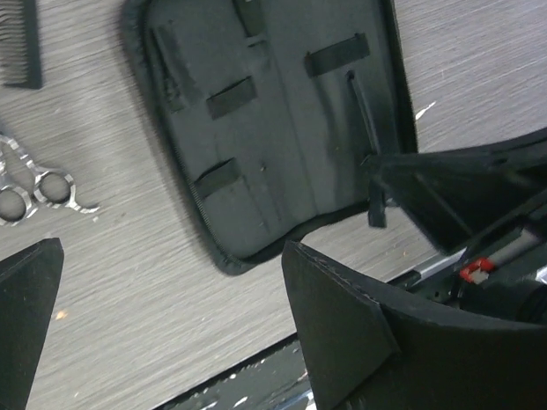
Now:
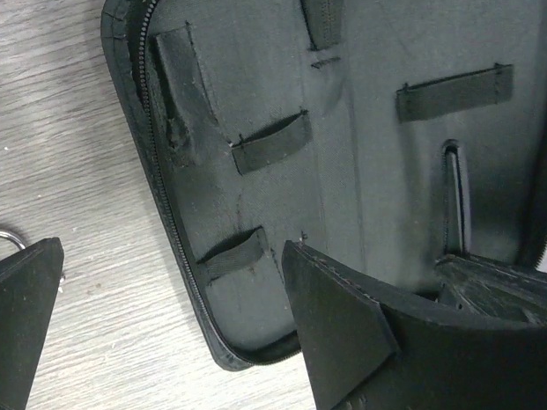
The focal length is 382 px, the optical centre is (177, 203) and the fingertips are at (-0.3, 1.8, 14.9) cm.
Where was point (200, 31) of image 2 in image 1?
[178, 25]
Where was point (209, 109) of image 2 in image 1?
[189, 75]
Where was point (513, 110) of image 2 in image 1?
[373, 60]
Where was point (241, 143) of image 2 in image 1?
[212, 97]
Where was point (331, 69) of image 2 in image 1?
[261, 48]
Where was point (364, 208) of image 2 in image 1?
[301, 142]
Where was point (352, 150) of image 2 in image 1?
[284, 100]
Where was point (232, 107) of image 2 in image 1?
[203, 74]
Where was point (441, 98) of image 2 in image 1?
[331, 59]
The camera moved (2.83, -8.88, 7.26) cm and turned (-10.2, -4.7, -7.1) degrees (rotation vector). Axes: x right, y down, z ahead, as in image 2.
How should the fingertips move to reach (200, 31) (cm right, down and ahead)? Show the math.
Match in image 1: (178, 25)
Lens distortion: small
Without the rotation = (178, 25) rotated by (10.2, 4.7, 7.1) degrees = (240, -64)
Disparity in y = -64 - 31 = -95 px
Pixels from centre = -64 - 203 = -267 px
Depth = (focal length * move down - pixels from centre * move ahead) / disparity = (382 * (-8.88) - (-267) * 7.26) / (-95) = (-3392.16 - (-1938.42)) / (-95) = -1453.74 / (-95) = 15.3 cm
Right of the camera = (x - centre x) * depth / focal length = (200 - 177) * 15.3 / 382 = 0.9 cm
Down from the camera = (y - centre y) * depth / focal length = (31 - 203) * 15.3 / 382 = -6.9 cm
From the fingertips = (right, down, depth) - fingertips = (0.9, -6.9, 15.3) - (-0.3, 1.8, 14.9) = (1.2, -8.7, 0.4) cm
Between the fingers? no
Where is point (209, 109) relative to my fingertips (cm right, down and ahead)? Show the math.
Match in image 1: (189, 75)
Lens distortion: small
Without the rotation = (189, 75) rotated by (10.2, 4.7, 7.1) degrees = (244, -3)
Disparity in y = -3 - 109 = -112 px
Pixels from centre = -3 - 203 = -206 px
Depth = (focal length * move down - pixels from centre * move ahead) / disparity = (382 * (-8.88) - (-206) * 7.26) / (-112) = (-3392.16 - (-1495.56)) / (-112) = -1896.6 / (-112) = 16.9 cm
Right of the camera = (x - centre x) * depth / focal length = (209 - 177) * 16.9 / 382 = 1.4 cm
Down from the camera = (y - centre y) * depth / focal length = (109 - 203) * 16.9 / 382 = -4.2 cm
From the fingertips = (right, down, depth) - fingertips = (1.4, -4.2, 16.9) - (-0.3, 1.8, 14.9) = (1.7, -6.0, 2.0) cm
Between the fingers? no
